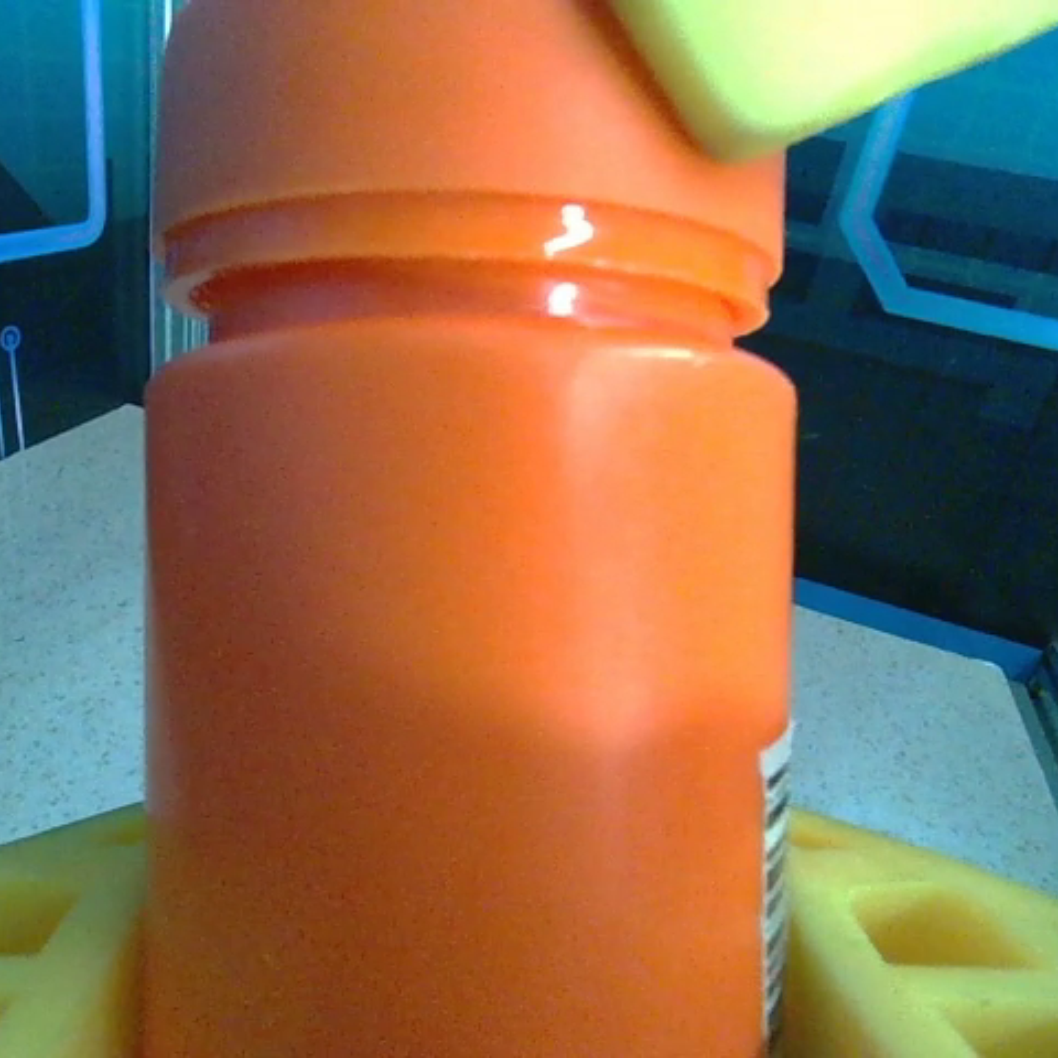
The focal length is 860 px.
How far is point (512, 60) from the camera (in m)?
0.048
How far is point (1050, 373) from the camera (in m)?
0.548
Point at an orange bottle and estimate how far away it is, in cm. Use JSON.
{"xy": [474, 457], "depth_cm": 4.7}
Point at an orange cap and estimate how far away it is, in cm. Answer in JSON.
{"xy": [303, 104], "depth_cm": 5.0}
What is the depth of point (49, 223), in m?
0.602
